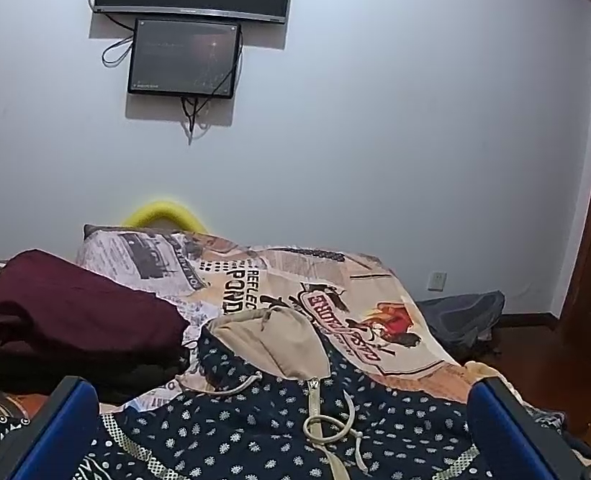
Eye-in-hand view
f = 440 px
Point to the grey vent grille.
grey vent grille not found

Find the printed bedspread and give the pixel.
(x=340, y=304)

